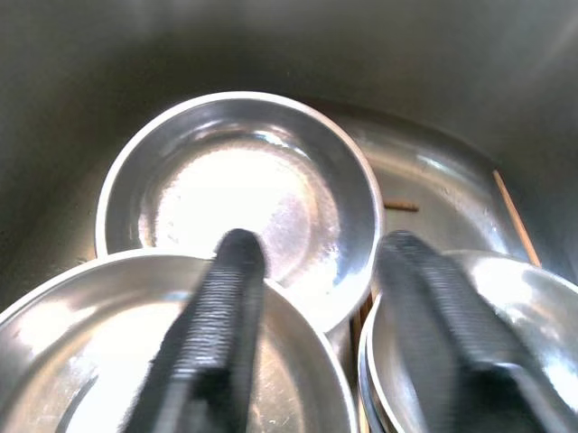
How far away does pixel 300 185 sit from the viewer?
0.304 meters

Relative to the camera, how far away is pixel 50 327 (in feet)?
0.621

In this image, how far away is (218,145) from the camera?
0.309 metres

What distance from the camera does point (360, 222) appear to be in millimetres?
290

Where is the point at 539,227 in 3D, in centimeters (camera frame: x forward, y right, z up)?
(29.5, 20.1, -1.3)

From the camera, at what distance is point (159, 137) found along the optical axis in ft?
0.922

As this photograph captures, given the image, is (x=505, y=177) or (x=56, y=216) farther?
(x=505, y=177)

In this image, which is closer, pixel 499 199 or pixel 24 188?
pixel 24 188

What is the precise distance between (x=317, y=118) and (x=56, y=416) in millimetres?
256

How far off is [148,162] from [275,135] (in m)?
0.107

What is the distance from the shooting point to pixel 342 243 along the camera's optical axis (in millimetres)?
282

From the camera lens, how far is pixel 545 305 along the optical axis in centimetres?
25.8

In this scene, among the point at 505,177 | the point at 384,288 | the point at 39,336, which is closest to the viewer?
the point at 384,288

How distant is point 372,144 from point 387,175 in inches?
1.28

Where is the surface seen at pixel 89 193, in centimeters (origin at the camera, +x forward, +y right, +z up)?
(27.6, -15.3, 1.4)

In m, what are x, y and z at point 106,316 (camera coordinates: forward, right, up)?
(0.209, -0.106, -0.060)

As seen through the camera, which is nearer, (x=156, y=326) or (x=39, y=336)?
(x=39, y=336)

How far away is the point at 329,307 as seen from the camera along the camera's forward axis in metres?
0.248

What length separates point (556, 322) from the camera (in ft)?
0.828

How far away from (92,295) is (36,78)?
0.451 feet

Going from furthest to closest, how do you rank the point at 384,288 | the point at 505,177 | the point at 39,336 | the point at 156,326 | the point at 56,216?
the point at 505,177, the point at 56,216, the point at 156,326, the point at 39,336, the point at 384,288

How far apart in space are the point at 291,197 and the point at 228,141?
0.074 meters

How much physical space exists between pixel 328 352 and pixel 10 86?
238mm
